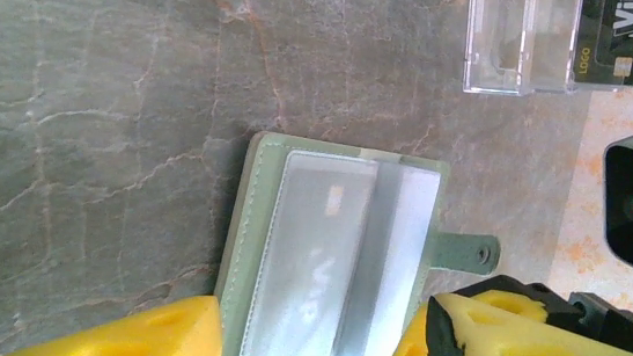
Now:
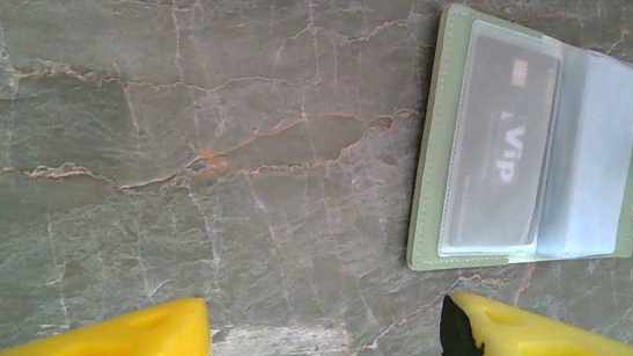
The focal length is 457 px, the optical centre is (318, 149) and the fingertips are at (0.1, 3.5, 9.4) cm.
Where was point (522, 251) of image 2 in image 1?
out of view
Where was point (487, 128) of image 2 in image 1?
[293, 273]
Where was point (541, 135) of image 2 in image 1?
[347, 261]
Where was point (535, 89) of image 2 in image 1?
[347, 215]
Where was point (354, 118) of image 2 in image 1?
[113, 301]
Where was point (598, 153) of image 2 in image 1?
[397, 264]
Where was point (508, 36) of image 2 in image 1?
[326, 163]
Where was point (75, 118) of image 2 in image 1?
out of view
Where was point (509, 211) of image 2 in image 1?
[308, 352]
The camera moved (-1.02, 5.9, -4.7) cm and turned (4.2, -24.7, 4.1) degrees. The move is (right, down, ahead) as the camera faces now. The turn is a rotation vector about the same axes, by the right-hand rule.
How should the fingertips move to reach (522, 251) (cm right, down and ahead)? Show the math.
Same point in image 1: out of view, so can't triangulate
Estimated depth: about 20.5 cm
Right of the camera = (x - centre x) * depth / focal length = (522 - 318) * 20.5 / 457 = 9.2 cm
Down from the camera = (y - centre y) * depth / focal length = (251 - 149) * 20.5 / 457 = 4.6 cm
From the fingertips = (right, down, depth) - fingertips = (9.2, 4.6, 20.5) - (0.1, 3.5, 9.4) = (9.1, 1.1, 11.1) cm
Between the fingers? no
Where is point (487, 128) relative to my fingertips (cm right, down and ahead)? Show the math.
Same point in image 1: (293, 273)
Lens distortion: small
Without the rotation = (293, 273) rotated by (-4.2, 24.7, -4.1) degrees = (512, 316)
Parallax in y = 316 - 128 = 188 px
Pixels from centre = 316 - 149 = 167 px
Depth = (focal length * move down - pixels from centre * move ahead) / parallax = (457 * 5.9 - 167 * (-4.7)) / 188 = (2696.3 - (-784.9)) / 188 = 3481.2 / 188 = 18.5 cm
Right of the camera = (x - centre x) * depth / focal length = (487 - 318) * 18.5 / 457 = 6.8 cm
Down from the camera = (y - centre y) * depth / focal length = (128 - 149) * 18.5 / 457 = -0.9 cm
From the fingertips = (right, down, depth) - fingertips = (6.8, -0.9, 18.5) - (0.1, 3.5, 9.4) = (6.7, -4.4, 9.1) cm
Between the fingers? no
